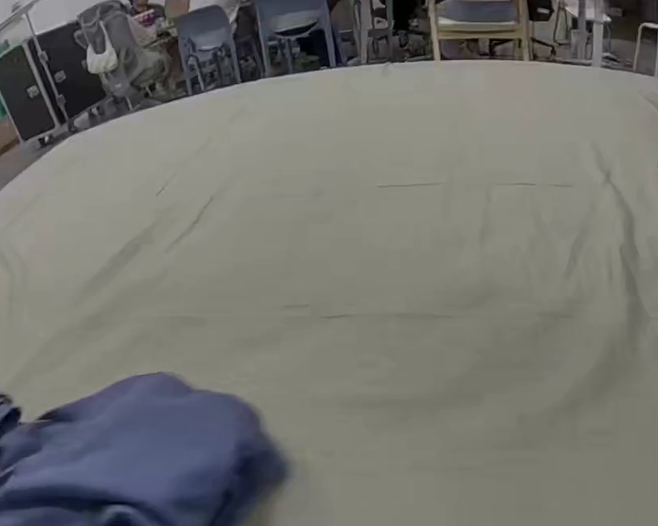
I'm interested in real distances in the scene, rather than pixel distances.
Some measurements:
The segment joining the point at [619, 395] and the point at [350, 483] has a length of 18 cm.
In camera coordinates, the point at [619, 395] has a depth of 25 cm.
Taking depth into account, the point at [102, 73] and the point at [14, 148] are 425 cm apart.
Of the point at [350, 483] and the point at [471, 318], the shallower in depth is the point at [350, 483].
The camera is separated from the point at [14, 148] by 625 cm.
The range from the camera to the point at [318, 22] is 285 cm.
Straight-line distance, the point at [120, 459] to the point at [318, 22]: 313 cm.
